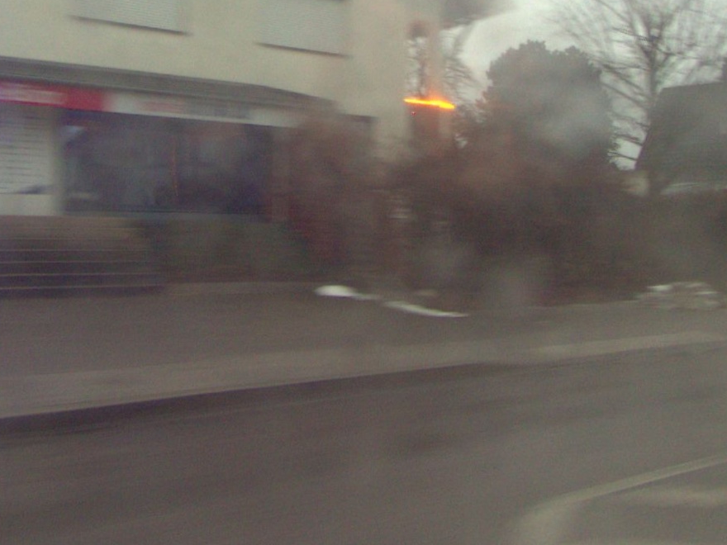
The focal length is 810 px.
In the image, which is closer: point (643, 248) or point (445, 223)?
point (445, 223)

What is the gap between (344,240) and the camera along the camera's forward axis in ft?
54.1

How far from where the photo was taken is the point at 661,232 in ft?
72.7

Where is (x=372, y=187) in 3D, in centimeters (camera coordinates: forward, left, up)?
(1481, -13, 148)

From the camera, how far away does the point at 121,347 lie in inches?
359

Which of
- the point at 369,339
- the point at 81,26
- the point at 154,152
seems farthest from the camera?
the point at 154,152

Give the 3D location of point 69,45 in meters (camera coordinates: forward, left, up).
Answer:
(15.11, 5.74, 4.26)

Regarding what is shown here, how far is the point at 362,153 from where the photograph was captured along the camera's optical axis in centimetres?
1561

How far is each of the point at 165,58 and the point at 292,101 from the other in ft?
9.17

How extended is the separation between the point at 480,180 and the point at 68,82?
778 centimetres

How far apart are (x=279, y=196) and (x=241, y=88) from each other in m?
2.57

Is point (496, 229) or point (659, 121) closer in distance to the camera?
point (496, 229)

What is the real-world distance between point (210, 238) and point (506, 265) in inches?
266

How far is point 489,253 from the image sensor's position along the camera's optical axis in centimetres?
1696

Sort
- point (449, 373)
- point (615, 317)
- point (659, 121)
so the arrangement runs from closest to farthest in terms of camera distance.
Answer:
point (449, 373)
point (615, 317)
point (659, 121)

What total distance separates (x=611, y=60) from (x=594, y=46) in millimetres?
978

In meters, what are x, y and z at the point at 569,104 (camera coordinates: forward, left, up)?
(25.44, -6.12, 4.92)

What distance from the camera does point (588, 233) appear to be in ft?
58.4

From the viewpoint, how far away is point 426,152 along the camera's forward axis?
1518 cm

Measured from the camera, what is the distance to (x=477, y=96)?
24.8 m

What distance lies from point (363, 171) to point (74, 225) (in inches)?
210

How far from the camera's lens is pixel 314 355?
29.8 feet

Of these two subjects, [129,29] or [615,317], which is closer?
[615,317]
